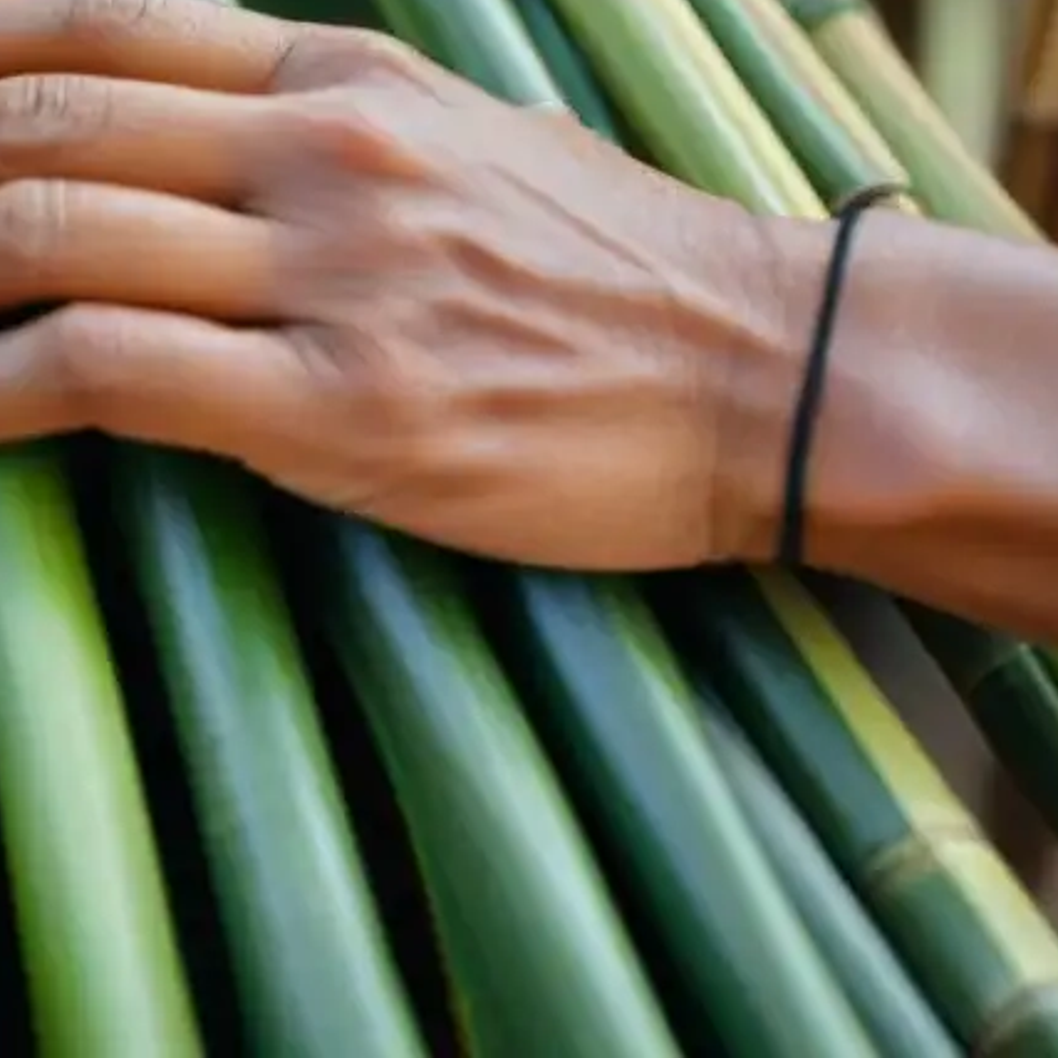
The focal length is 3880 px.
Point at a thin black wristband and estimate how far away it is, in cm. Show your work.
Position in the image: (816, 367)
Opposite edges: (776, 561), (868, 187)
Apparent size = √((868 - 776)² + (561 - 187)²) = 385 px
Actual size ≈ 6.3 cm
Distance = focal length · actual size / apparent size = 3880 · 6.3 / 385 = 63.5 cm
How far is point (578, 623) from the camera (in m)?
0.635
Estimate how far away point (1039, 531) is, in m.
0.629
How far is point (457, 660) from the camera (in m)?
0.626
